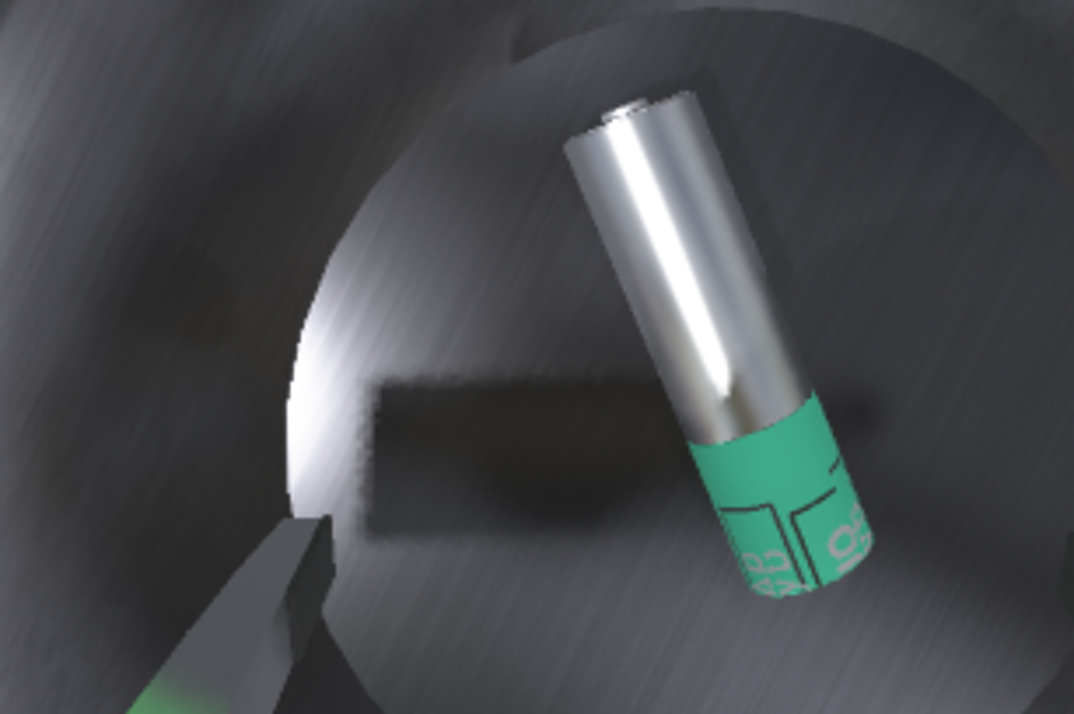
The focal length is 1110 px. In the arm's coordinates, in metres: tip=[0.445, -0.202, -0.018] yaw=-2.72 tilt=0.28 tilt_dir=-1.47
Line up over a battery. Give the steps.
Battery: pixel (722, 344)
Where the gripper would land: (663, 470)
Gap right in the image ≈ 0.004 m
Gap up in the image ≈ 0.022 m
Image right, in the arm's axes = (cos(yaw), sin(yaw)) = (cos(-2.72), sin(-2.72)) = (-0.912, -0.409)
Image up, in the arm's axes = (-sin(yaw), cos(yaw)) = (0.409, -0.912)
Move = gap right × image right + gap up × image up = 0.004 × (-0.912, -0.409) + 0.022 × (0.409, -0.912) = (0.005, -0.022) m
Target = tip + move = (0.445, -0.202) + (0.005, -0.022) = (0.450, -0.224) m
Length of the move = √(0.005² + (-0.022)²) = 0.023 m
Lined up before the move (within 0.02 m)? 0.023 ≥ 0.02, so no
